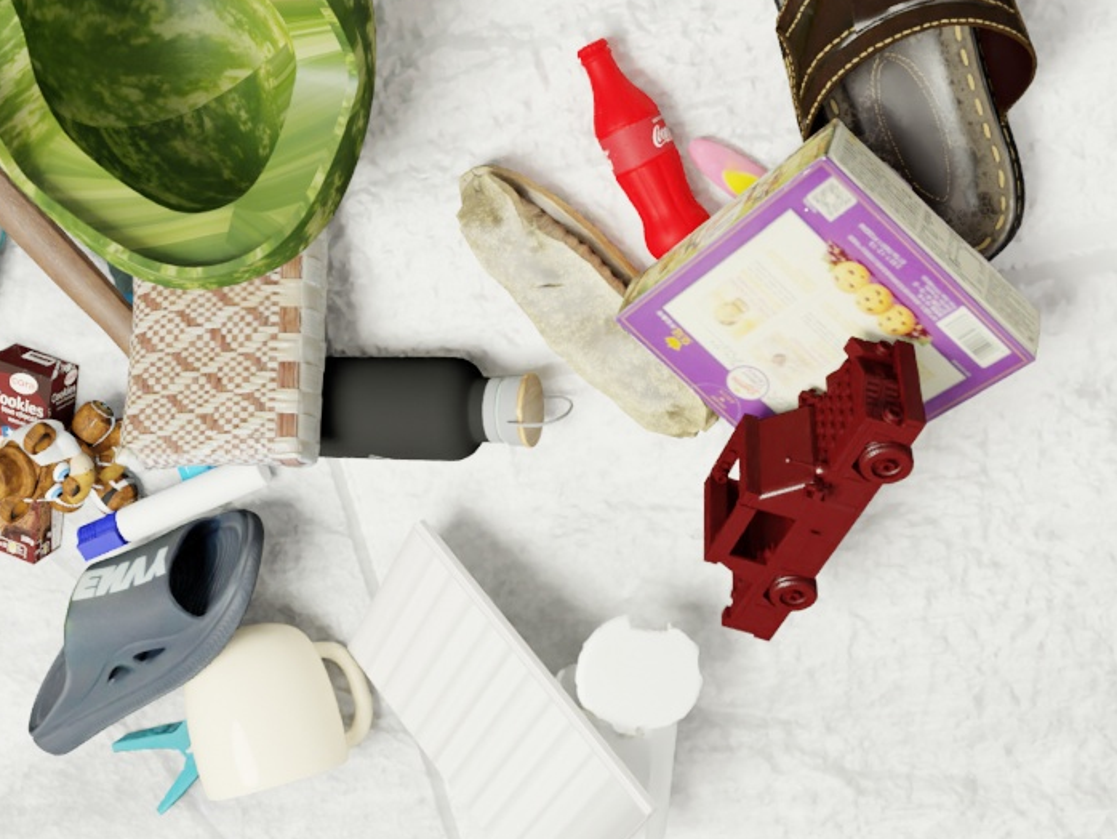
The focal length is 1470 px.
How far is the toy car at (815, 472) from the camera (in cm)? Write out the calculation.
Opposite edges: (913, 355), (721, 616)
Physical span parallel to the image plane ≈ 16.1 cm
Span in pixels = √((913 − 721)² + (616 − 355)²) = 324 px
Depth = focal length × physical span ÷ span in pixels = 1470 × 16.1 ÷ 324 = 73.0 cm
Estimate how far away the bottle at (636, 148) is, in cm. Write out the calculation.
Opposite edges: (591, 42), (682, 240)
Physical span parallel to the image plane ≈ 11.5 cm
Span in pixels = √((682 − 591)² + (240 − 42)²) = 218 px
Depth = focal length × physical span ÷ span in pixels = 1470 × 11.5 ÷ 218 = 77.5 cm
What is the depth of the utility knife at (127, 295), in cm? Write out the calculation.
Opposite edges: (107, 266), (195, 476)
Physical span parallel to the image plane ≈ 14.6 cm
Span in pixels = √((195 − 107)² + (476 − 266)²) = 228 px
Depth = focal length × physical span ÷ span in pixels = 1470 × 14.6 ÷ 228 = 94.1 cm
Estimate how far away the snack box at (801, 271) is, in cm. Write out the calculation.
Opposite edges: (726, 206), (935, 418)
Physical span parallel to the image plane ≈ 14.8 cm
Span in pixels = √((935 − 726)² + (418 − 206)²) = 298 px
Depth = focal length × physical span ÷ span in pixels = 1470 × 14.8 ÷ 298 = 73.0 cm
